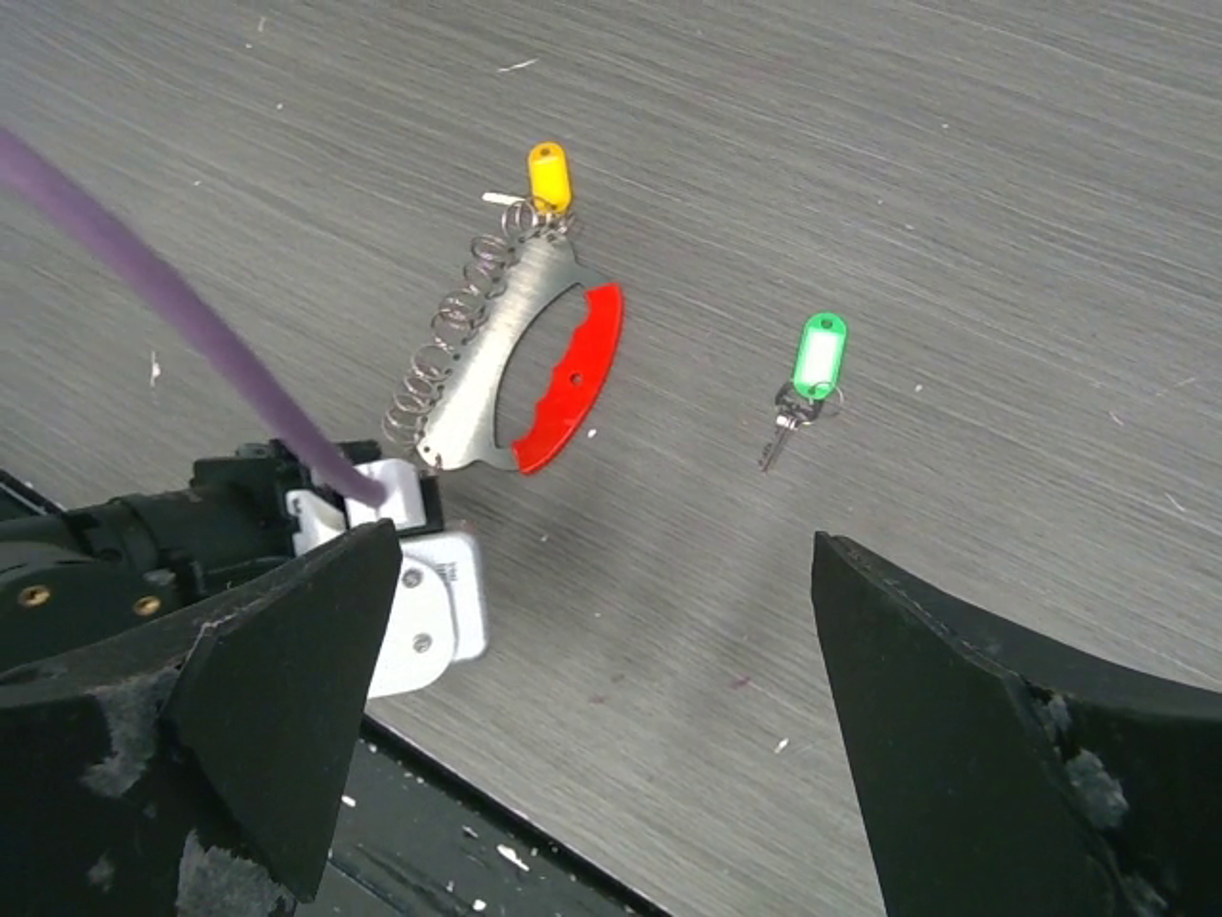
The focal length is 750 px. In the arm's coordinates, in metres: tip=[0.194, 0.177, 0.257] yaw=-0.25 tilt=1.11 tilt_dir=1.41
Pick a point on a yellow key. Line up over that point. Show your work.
Yellow key: pixel (550, 176)
Going straight down, the gripper lands at: (690, 598)
Error right in the picture ~ -0.074 m
Error up in the picture ~ 0.239 m
Picture right, in the arm's axes = (cos(yaw), sin(yaw)) = (cos(-0.25), sin(-0.25)) = (0.969, -0.247)
Picture up, in the arm's axes = (-sin(yaw), cos(yaw)) = (0.247, 0.969)
Move = error right * picture right + error up * picture up = -0.074 * (0.969, -0.247) + 0.239 * (0.247, 0.969) = (-0.013, 0.250) m
Goal = tip + move = (0.194, 0.177) + (-0.013, 0.250) = (0.181, 0.427) m
Distance to move = sqrt((-0.013)**2 + 0.250**2) = 0.250 m
Lined up before the move (within 0.02 m)? 0.250 >= 0.02, so no
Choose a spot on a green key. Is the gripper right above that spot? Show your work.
Green key: pixel (821, 358)
Going straight down, the gripper lands at: (690, 598)
Error right in the picture ~ 0.072 m
Error up in the picture ~ 0.124 m
Picture right, in the arm's axes = (cos(yaw), sin(yaw)) = (cos(-0.25), sin(-0.25)) = (0.969, -0.247)
Picture up, in the arm's axes = (-sin(yaw), cos(yaw)) = (0.247, 0.969)
Move = error right * picture right + error up * picture up = 0.072 * (0.969, -0.247) + 0.124 * (0.247, 0.969) = (0.100, 0.102) m
Goal = tip + move = (0.194, 0.177) + (0.100, 0.102) = (0.294, 0.279) m
Distance to move = sqrt(0.100**2 + 0.102**2) = 0.143 m
Lined up (within 0.02 m)? 0.143 >= 0.02, so no
